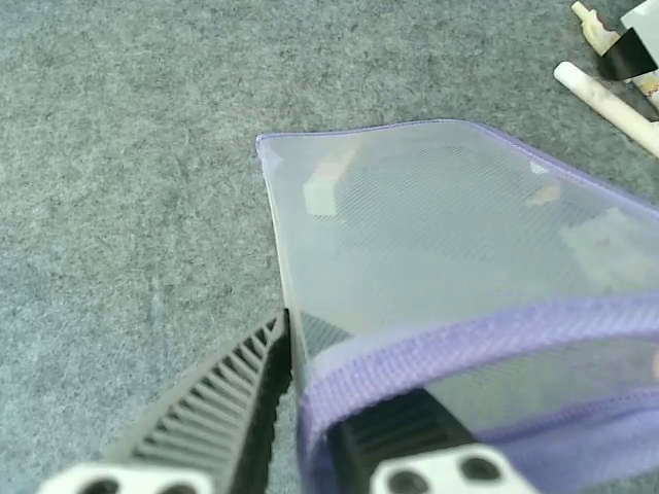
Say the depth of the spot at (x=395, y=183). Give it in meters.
I'd say 0.245 metres.
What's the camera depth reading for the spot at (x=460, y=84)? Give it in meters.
Close to 0.285 metres.
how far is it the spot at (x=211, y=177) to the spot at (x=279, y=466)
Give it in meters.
0.168 metres
